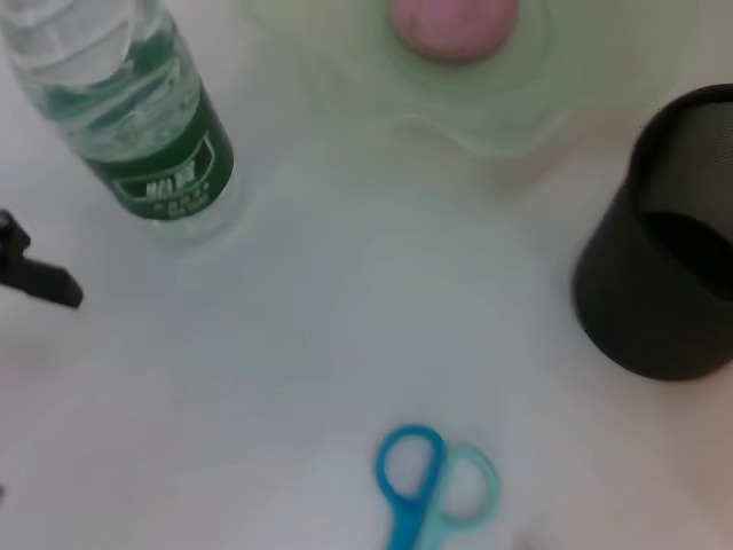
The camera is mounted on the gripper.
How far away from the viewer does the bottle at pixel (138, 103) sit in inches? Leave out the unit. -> 9.8
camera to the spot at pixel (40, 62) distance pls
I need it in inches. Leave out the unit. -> 9.1
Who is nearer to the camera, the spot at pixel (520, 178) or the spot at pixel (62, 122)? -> spot at pixel (62, 122)
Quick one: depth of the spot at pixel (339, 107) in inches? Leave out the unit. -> 14.5
